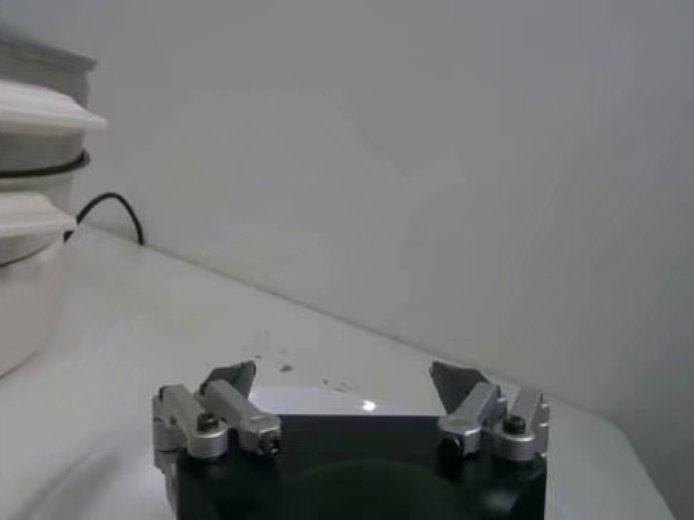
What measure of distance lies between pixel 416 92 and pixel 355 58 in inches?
3.02

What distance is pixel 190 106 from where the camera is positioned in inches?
22.19

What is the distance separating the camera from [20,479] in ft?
0.80

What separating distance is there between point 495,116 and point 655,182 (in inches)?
6.31

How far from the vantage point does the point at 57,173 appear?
281 mm

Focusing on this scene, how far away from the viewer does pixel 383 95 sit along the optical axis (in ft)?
1.64

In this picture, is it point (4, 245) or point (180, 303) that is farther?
point (180, 303)

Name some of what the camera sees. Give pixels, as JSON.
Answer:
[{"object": "black cable", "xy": [112, 195]}]

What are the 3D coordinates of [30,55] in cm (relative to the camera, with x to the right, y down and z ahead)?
(-17.0, -11.0, 23.8)

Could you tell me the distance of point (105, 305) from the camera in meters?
0.44

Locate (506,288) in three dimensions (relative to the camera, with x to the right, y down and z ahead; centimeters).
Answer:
(17.0, 3.1, 50.5)

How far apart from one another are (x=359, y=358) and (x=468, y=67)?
0.32 m

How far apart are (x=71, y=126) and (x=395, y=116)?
340 millimetres

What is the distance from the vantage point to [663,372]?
18.97 inches

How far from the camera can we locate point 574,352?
501 mm

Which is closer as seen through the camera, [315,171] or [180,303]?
[180,303]

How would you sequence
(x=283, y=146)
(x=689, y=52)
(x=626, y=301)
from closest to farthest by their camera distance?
1. (x=689, y=52)
2. (x=626, y=301)
3. (x=283, y=146)

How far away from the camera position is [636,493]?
39.6 centimetres
